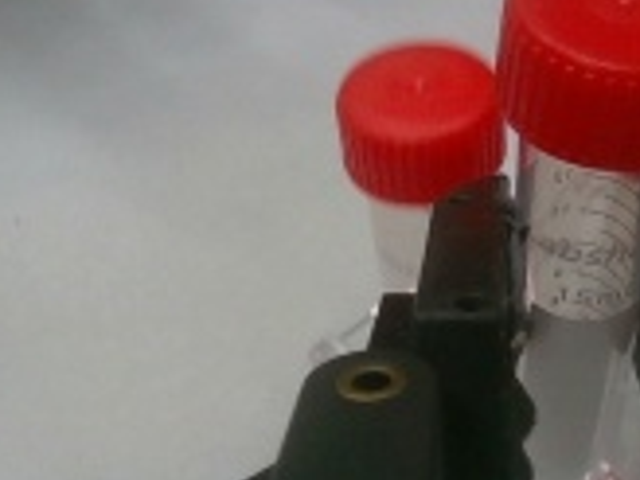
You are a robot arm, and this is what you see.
**Question:** Taking the red-capped tube seen at (614,64) as the closer one, how much farther is point (407,169)? Reply in plain English.
**Answer:** About 0.045 metres.

**Question:** Taking point (150,341) as the closer one, how much farther is point (165,158)? Reply in plain English.
**Answer:** About 0.056 metres.

**Question:** Taking point (224,318) as the closer one, how much farther is point (5,161)? Reply in plain English.
**Answer:** About 0.065 metres.

**Question:** Taking point (37,439) as the closer one, how much farther is point (17,255)? Reply in plain English.
**Answer:** About 0.049 metres.

**Question:** Calculate the distance from the red-capped tube seen at (614,64) to point (165,158). Reply in plain English.
**Answer:** 0.262 metres or so.

**Question:** How much is the distance from point (224,318) to point (407,169)? Reply in plain English.
**Answer:** 0.160 metres or so.

